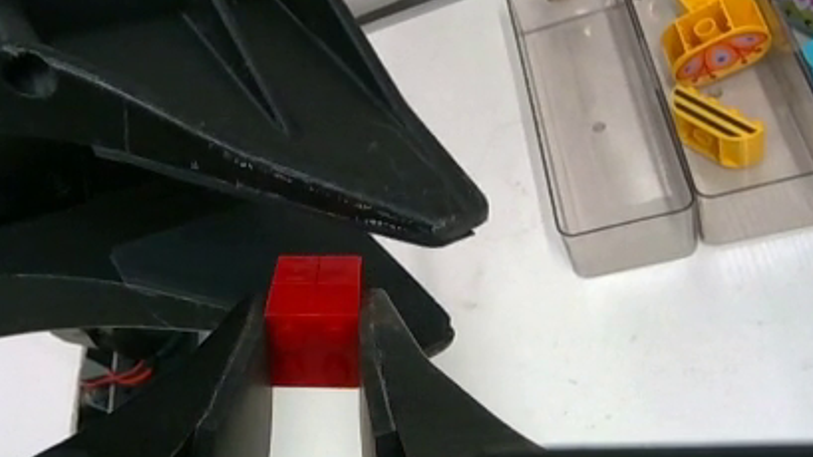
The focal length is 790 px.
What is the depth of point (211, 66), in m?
0.15
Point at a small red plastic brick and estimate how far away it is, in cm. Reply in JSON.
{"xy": [313, 301], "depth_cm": 13.2}
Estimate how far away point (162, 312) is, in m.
0.17
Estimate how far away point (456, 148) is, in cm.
59.9
